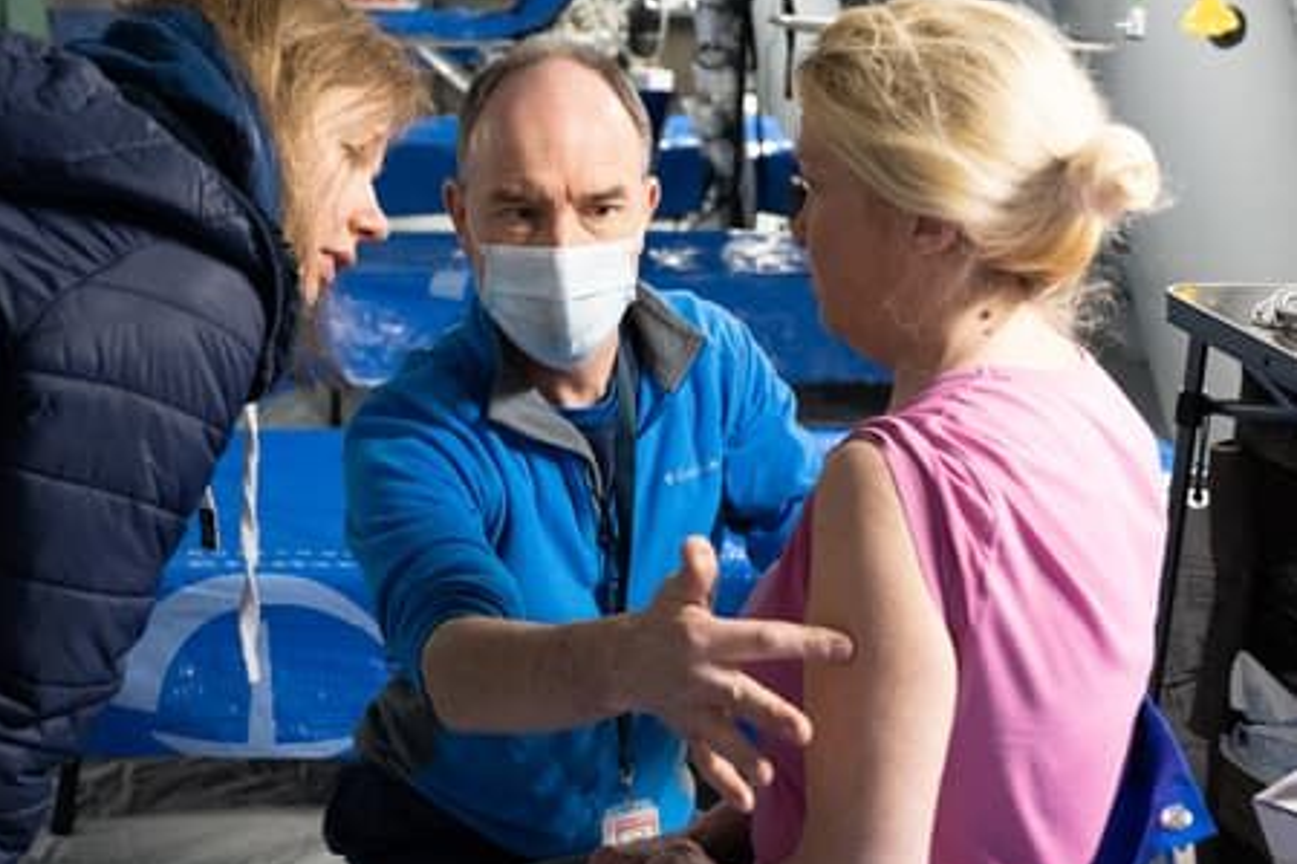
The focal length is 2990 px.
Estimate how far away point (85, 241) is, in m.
2.151
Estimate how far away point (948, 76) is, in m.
2.234
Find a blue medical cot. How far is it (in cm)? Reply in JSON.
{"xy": [296, 625], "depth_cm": 372.1}
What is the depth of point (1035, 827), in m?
2.177
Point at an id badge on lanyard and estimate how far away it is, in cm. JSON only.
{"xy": [622, 544], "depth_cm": 267.5}
